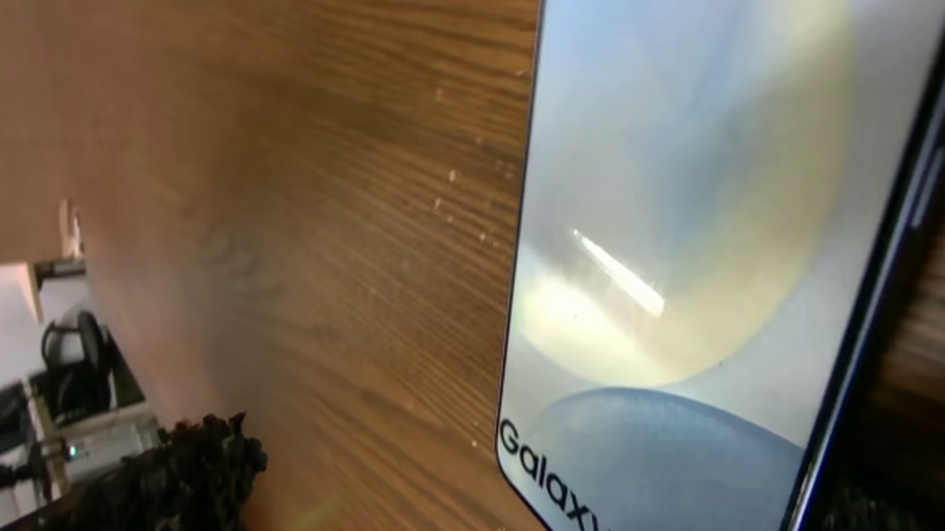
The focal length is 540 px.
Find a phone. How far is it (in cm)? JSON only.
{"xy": [747, 79], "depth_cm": 8.6}
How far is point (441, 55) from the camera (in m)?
0.14
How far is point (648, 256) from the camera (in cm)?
10.3
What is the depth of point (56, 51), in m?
0.58
